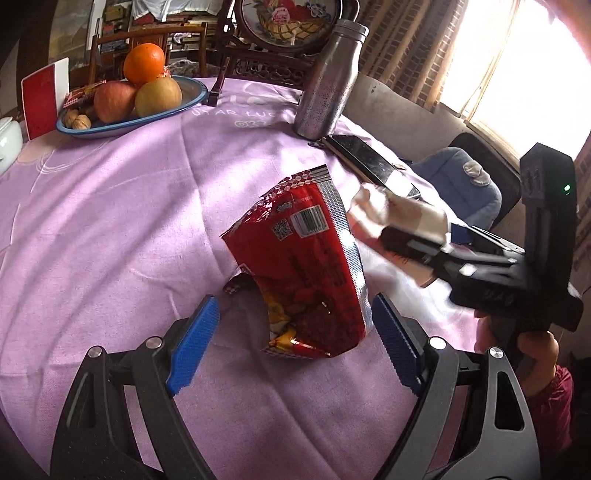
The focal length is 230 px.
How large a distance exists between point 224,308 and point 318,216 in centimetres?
8.5

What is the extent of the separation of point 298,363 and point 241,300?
0.055 metres

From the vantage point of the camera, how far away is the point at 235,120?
0.326 m

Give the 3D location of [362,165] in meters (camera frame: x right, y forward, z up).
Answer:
(0.091, 0.297, 0.099)

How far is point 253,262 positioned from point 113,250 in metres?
0.115

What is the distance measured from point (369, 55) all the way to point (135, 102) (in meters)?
1.098

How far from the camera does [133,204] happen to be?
163 millimetres

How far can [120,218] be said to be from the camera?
15.0 centimetres

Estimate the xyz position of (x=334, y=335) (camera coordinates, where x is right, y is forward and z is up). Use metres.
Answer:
(0.021, 0.114, -0.054)

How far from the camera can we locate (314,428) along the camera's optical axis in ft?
0.321

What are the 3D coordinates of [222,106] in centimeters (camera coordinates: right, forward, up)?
(-13.9, 35.9, 24.4)

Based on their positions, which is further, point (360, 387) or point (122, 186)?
point (122, 186)

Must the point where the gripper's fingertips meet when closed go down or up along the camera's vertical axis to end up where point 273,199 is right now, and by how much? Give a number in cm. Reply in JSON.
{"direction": "up", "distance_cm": 5.3}

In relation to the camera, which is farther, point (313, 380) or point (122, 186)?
point (122, 186)

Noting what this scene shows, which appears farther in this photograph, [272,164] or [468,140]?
[468,140]

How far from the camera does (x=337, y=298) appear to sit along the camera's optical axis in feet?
0.360

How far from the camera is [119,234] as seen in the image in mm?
140

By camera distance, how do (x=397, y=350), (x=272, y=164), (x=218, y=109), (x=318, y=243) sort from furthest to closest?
(x=218, y=109)
(x=272, y=164)
(x=318, y=243)
(x=397, y=350)

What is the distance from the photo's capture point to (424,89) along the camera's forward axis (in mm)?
776

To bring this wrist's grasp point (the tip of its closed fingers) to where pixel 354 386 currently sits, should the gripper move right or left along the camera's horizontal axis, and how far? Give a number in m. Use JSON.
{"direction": "right", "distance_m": 0.038}

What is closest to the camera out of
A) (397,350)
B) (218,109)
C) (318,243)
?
(397,350)

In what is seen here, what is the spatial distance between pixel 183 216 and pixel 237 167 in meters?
0.090

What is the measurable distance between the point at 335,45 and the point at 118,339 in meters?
0.405

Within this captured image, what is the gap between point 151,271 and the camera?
132 mm

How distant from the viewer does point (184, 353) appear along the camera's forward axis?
0.236ft

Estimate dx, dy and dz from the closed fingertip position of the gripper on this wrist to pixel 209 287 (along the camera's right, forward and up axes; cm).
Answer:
(-5.7, 1.1, 0.1)

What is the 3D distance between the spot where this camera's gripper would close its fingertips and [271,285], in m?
0.019
